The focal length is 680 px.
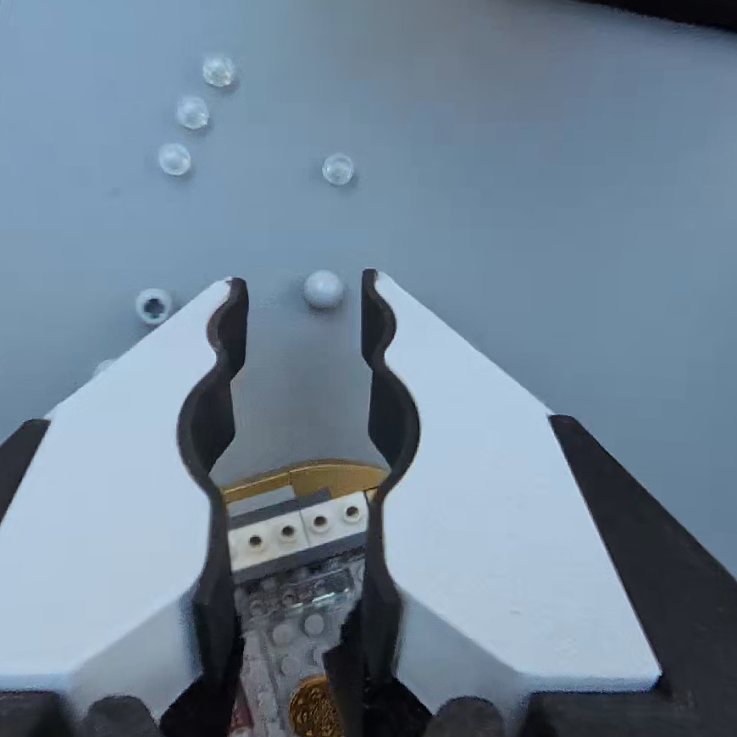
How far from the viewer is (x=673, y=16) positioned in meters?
0.186

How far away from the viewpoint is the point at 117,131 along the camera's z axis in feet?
0.540

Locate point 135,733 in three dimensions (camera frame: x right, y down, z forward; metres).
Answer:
(-0.020, 0.031, 0.058)

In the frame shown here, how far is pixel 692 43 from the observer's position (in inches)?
7.53

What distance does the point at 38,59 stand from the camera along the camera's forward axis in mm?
159

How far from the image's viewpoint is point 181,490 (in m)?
0.082

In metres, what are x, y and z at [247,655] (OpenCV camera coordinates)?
(-0.030, 0.068, 0.164)

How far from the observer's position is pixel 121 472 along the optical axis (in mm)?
84

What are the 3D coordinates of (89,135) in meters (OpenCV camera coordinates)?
(-0.071, -0.059, 0.163)

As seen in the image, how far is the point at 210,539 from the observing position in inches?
3.01

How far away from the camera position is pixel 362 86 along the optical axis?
17.5cm

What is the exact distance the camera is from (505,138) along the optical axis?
18.4cm
